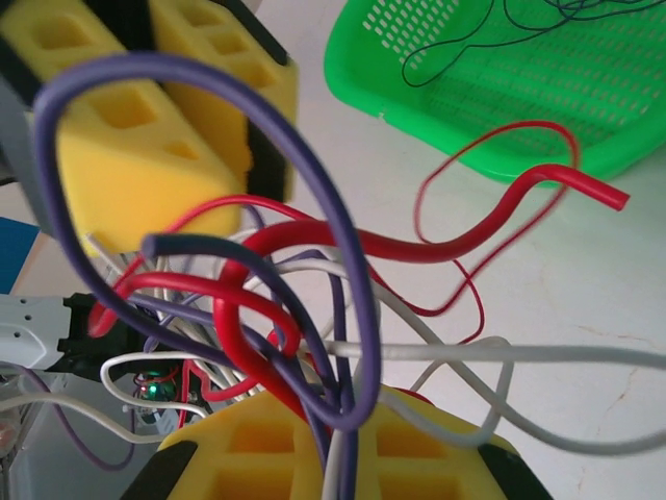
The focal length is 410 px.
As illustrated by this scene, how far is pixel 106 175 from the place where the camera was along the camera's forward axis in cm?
7.9

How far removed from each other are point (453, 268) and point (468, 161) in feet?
0.373

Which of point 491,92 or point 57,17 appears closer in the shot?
point 57,17

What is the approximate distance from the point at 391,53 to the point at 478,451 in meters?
0.369

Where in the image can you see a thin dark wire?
(491, 46)

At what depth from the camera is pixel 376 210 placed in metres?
0.389

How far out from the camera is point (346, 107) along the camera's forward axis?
1.491 feet

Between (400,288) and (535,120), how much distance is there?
0.167 meters

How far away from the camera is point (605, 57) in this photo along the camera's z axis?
0.937 ft

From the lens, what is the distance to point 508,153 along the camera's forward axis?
0.718 ft

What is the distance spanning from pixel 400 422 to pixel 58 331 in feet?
1.434

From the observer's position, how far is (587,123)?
11.11 inches

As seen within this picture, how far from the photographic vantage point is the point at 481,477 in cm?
5.6

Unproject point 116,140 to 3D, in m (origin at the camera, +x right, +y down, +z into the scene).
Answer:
(-0.041, -0.021, 0.077)

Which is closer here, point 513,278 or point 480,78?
point 513,278

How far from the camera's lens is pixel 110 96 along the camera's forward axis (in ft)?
0.267

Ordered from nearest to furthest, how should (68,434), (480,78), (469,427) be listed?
(469,427) → (480,78) → (68,434)

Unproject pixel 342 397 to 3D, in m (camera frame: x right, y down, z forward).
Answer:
(0.002, 0.023, 0.062)
